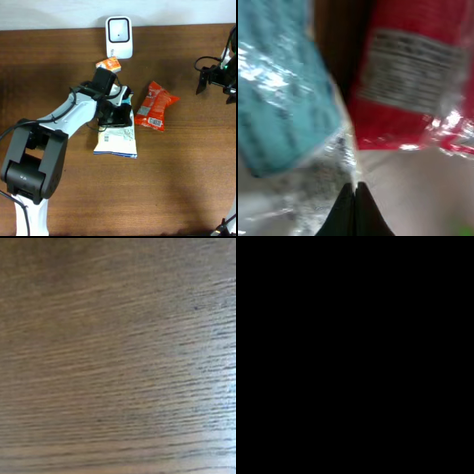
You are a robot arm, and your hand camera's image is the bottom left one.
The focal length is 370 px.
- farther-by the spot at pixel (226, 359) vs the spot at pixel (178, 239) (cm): 2.4
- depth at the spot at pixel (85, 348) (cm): 15.6
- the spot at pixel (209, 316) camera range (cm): 14.9
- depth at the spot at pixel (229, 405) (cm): 17.0
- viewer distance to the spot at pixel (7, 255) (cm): 13.6
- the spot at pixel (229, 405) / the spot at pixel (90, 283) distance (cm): 8.1
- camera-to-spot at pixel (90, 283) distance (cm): 14.2
